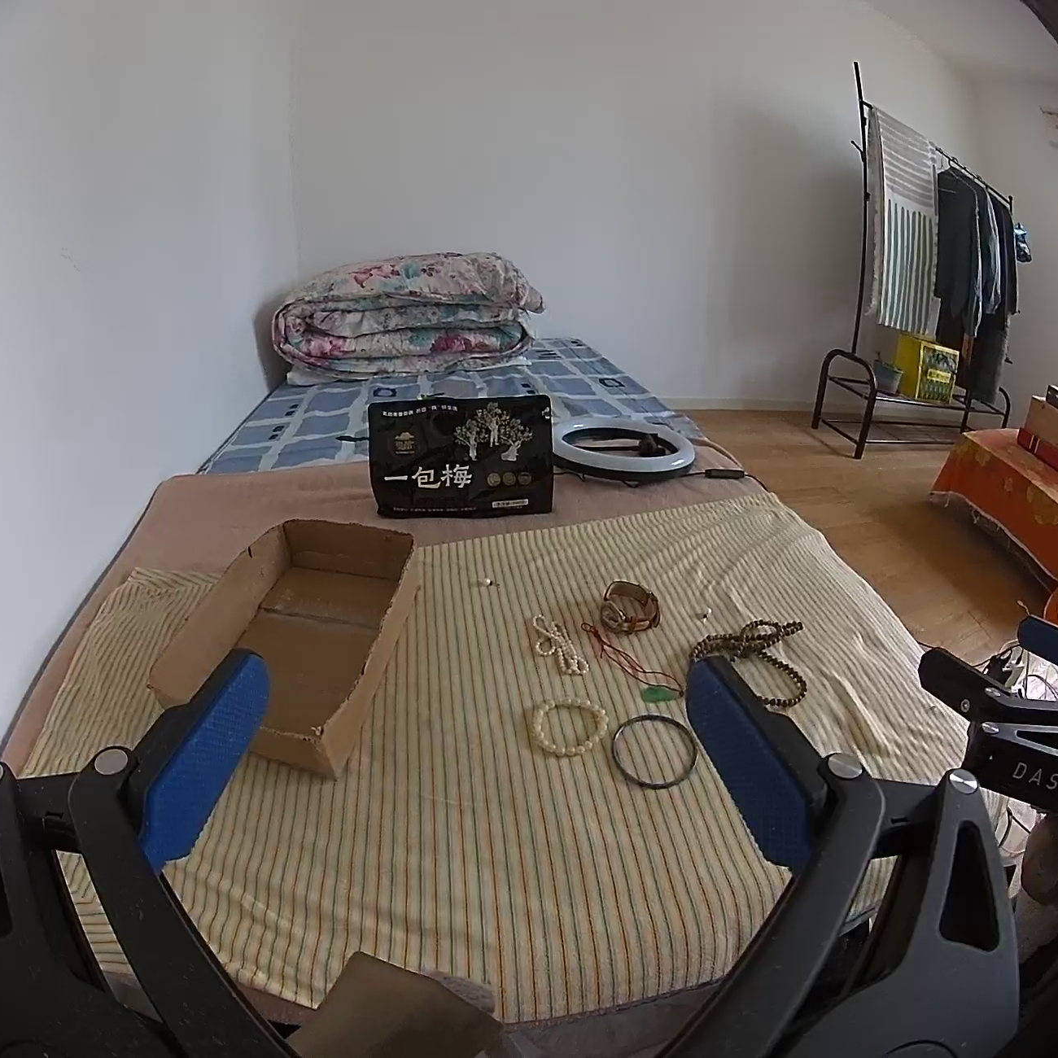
If the robot kept only the right half of the image, would the part of the cardboard box located at 315,596 still be visible?
=> no
With x increasing rightward, is the step dx from the image centre to the cardboard box located at 315,596 positive?
=> no
